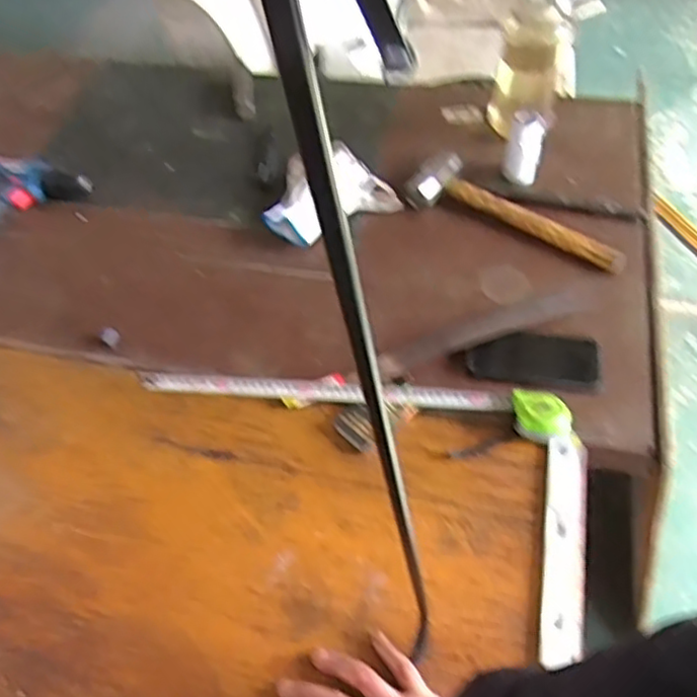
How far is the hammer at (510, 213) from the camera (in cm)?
96.0
